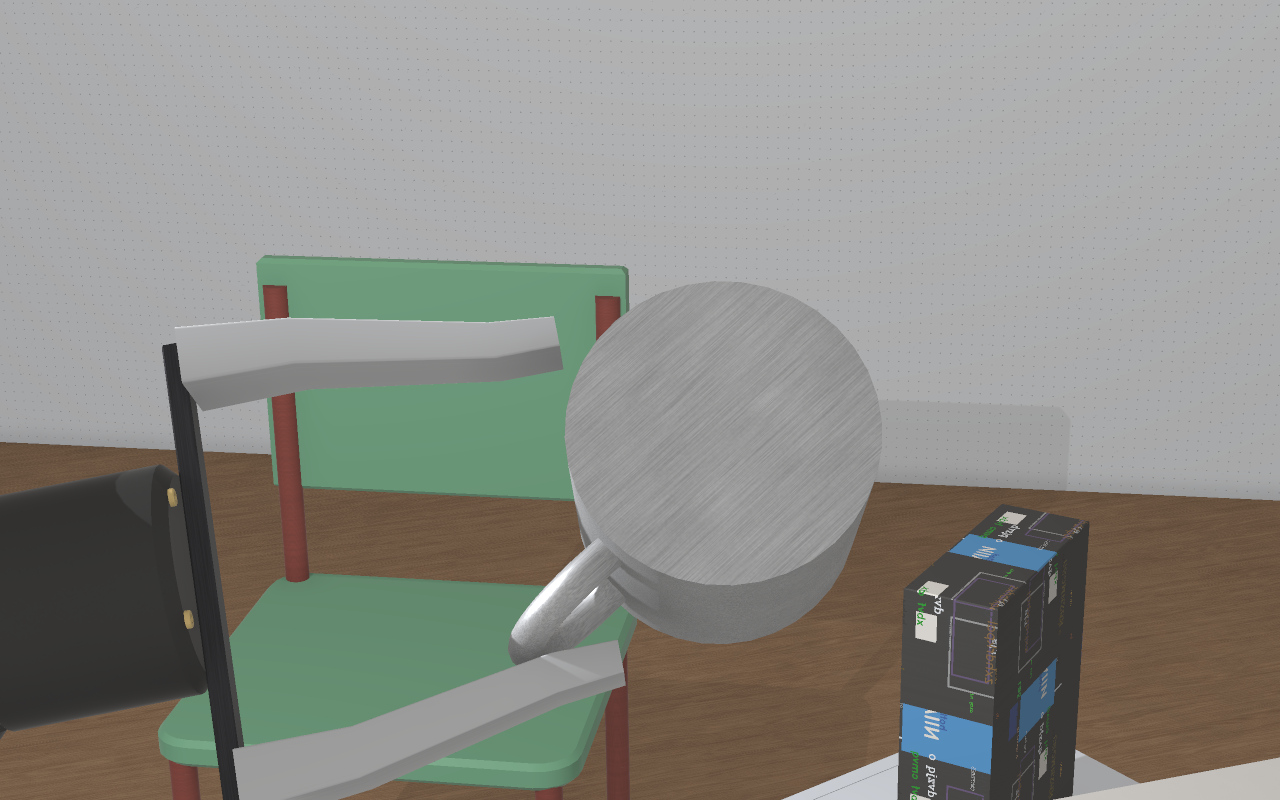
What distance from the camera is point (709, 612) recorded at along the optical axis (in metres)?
0.566

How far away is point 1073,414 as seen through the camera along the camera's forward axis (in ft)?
12.582

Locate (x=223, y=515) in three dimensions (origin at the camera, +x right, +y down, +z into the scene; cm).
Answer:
(-76.9, 21.3, 383.6)

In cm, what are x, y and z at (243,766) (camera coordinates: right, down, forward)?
(-10.4, 9.6, 54.6)

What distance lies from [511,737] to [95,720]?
1228 mm

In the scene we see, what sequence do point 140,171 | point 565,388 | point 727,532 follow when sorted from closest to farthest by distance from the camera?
1. point 727,532
2. point 565,388
3. point 140,171

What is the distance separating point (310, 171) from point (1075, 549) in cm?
271.3

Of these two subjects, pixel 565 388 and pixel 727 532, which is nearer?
pixel 727 532

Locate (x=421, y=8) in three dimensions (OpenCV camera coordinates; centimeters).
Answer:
(-39.7, -71.1, 377.7)

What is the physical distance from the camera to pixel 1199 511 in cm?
378.4

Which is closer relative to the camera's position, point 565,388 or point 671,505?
point 671,505

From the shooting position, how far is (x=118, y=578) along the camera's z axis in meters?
0.543

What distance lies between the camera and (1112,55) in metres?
3.607

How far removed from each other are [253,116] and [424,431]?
1.702 m

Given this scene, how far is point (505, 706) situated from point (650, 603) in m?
0.052

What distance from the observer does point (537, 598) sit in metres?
0.553

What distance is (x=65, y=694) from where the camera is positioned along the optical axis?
552 mm

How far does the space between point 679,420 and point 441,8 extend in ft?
10.907

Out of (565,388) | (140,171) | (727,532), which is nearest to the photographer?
(727,532)

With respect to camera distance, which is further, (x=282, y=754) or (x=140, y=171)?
(x=140, y=171)

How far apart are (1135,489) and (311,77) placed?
67.33 inches

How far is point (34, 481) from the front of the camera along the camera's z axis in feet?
13.159

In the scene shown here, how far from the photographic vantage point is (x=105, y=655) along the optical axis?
0.546m
